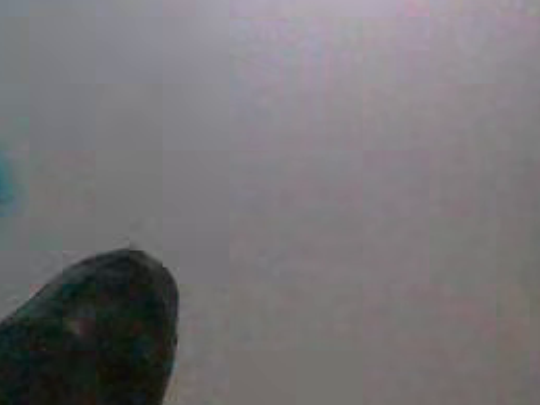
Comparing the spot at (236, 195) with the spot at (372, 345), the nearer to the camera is the spot at (236, 195).
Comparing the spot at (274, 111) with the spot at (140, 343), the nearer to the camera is the spot at (140, 343).
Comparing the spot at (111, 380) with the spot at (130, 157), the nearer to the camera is the spot at (111, 380).
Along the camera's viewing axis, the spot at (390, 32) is 36.8cm out.
